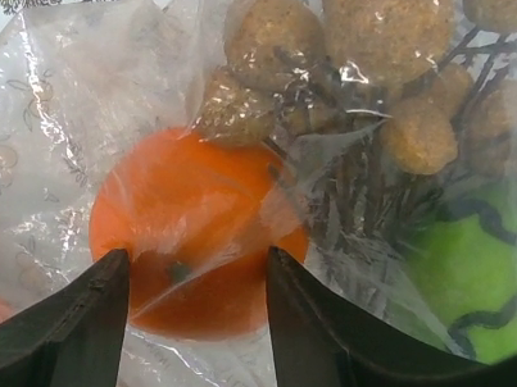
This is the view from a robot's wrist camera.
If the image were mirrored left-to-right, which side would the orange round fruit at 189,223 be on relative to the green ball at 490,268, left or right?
right
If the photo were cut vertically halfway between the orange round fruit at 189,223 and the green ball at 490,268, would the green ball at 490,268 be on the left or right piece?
right
